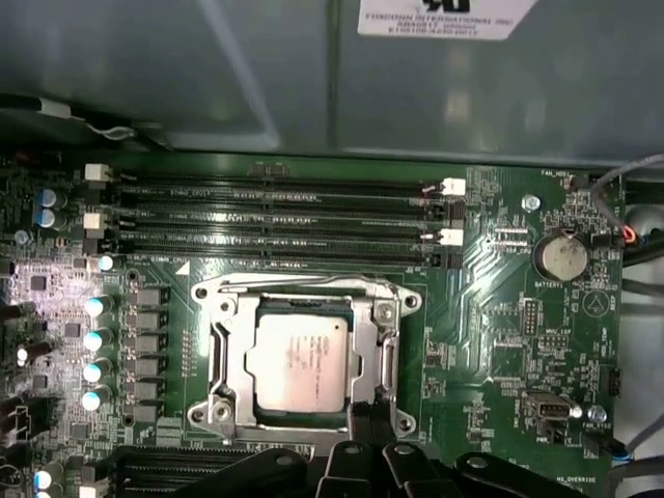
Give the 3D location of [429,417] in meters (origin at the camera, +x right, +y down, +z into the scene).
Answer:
(0.045, 0.073, 0.186)

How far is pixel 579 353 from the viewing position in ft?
0.610

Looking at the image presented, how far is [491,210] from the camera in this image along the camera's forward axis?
185 mm

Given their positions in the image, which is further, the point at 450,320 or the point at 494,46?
the point at 450,320

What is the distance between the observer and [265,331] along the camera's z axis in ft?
0.584

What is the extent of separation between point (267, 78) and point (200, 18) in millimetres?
27

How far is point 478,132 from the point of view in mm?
146

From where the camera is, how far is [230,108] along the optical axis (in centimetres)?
14.0

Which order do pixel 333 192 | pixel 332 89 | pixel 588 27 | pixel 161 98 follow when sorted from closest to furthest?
pixel 588 27
pixel 332 89
pixel 161 98
pixel 333 192

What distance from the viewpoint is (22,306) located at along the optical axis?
18.5 centimetres

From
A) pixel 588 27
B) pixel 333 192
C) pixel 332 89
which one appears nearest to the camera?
pixel 588 27

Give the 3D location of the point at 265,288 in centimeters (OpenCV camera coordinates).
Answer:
(-2.9, 1.4, 18.4)

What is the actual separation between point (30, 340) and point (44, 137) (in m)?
0.091

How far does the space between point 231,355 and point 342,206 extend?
81 mm

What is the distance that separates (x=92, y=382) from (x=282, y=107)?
0.495 feet

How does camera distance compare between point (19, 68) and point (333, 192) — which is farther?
point (333, 192)

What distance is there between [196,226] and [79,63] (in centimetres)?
8.4

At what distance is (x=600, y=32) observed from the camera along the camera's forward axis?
7.9 centimetres

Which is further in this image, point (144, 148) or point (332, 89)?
point (144, 148)

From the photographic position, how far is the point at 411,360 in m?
0.186

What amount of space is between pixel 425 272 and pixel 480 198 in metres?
0.042

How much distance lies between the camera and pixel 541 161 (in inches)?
7.08

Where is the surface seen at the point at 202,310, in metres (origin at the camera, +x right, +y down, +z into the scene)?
(-0.057, 0.024, 0.185)
